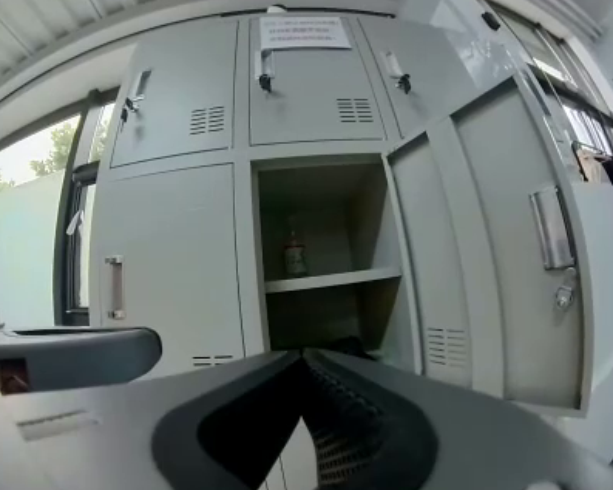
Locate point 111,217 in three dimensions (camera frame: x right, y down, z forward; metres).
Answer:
(-0.356, -0.048, 0.350)

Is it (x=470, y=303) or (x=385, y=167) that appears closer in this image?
(x=470, y=303)

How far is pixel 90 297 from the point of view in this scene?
32.3 cm

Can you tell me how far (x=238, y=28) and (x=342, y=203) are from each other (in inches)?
22.99

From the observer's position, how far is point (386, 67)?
440 millimetres

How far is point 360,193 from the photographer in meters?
0.61

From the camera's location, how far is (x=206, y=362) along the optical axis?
325 millimetres

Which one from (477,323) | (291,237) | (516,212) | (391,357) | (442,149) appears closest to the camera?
(516,212)

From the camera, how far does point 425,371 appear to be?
1.141 ft

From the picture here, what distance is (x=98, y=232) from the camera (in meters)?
0.34

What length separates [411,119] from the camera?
1.375ft

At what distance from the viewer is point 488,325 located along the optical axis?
9.81 inches

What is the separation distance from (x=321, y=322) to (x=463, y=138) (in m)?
0.65

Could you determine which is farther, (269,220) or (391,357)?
(269,220)

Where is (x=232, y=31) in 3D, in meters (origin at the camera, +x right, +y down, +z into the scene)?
(-0.184, -0.531, 0.439)

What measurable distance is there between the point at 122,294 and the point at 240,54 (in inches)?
21.62

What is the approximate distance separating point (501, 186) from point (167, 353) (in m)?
0.54

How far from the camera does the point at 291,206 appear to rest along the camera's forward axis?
0.72m

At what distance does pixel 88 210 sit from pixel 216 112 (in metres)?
1.29

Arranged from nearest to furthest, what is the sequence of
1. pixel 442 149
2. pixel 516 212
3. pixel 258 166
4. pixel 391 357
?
pixel 516 212, pixel 442 149, pixel 258 166, pixel 391 357

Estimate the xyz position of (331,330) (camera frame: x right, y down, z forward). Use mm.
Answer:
(82, 281, 746)

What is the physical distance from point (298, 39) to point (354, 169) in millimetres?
347

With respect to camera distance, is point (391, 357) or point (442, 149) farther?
point (391, 357)
